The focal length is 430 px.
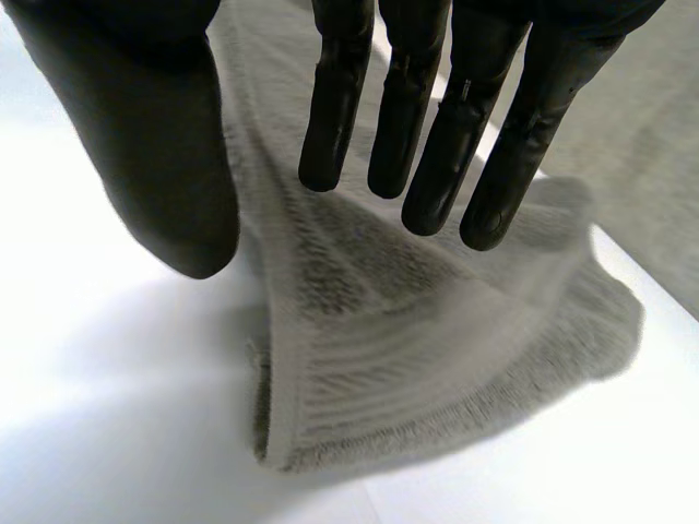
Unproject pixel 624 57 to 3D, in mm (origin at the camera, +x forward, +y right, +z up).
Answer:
(546, 357, 258)

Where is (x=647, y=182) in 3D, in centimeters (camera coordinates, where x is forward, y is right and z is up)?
(53.4, 37.8, 9.5)

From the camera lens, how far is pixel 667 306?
1.619 ft

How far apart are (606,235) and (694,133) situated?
0.147m

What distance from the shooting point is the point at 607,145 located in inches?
22.25

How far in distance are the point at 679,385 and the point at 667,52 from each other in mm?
396

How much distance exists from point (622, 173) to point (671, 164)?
0.171 ft

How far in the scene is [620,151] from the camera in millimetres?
554

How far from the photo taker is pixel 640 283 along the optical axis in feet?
1.654

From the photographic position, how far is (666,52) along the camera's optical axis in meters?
0.515

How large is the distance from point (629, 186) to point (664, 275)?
0.120m

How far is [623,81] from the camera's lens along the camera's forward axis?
54.9cm

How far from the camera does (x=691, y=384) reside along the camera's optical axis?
38.6 cm

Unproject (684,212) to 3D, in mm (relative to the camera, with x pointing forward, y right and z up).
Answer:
(509, 404, 55)

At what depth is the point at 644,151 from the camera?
0.535 m

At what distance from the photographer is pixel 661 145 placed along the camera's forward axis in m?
0.522

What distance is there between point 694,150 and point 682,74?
0.091 meters
